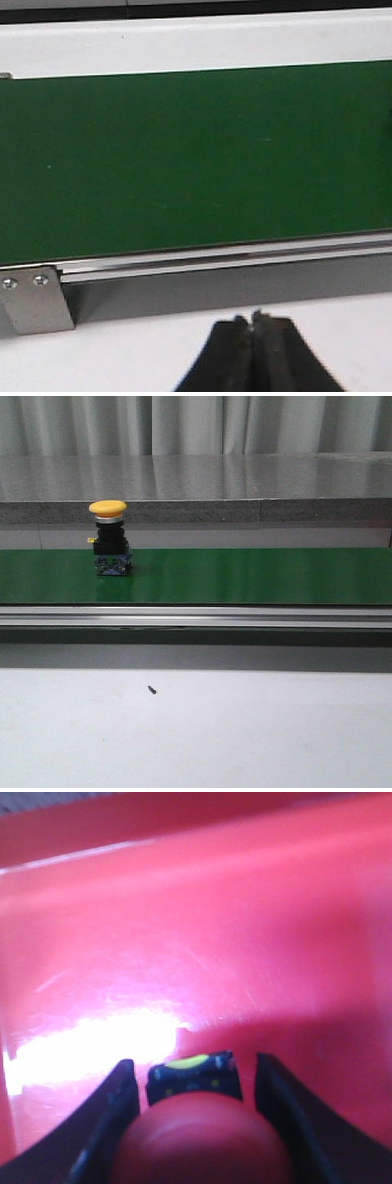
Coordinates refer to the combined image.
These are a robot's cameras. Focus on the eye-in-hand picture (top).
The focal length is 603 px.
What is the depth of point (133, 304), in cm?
38.6
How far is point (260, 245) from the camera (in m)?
0.337
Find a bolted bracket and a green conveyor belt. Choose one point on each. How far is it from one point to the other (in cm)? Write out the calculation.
Bolted bracket: at (32, 298), depth ~ 33.8 cm
Green conveyor belt: at (163, 161), depth ~ 36.9 cm
Gap in the image plane ~ 10.5 cm
Depth gap = 36.9 - 33.8 = 3.1 cm
Total distance = sqrt(gap in the image plane**2 + depth gap**2) = sqrt(10.5**2 + 3.1**2) = 10.9 cm
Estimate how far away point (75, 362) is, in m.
0.360
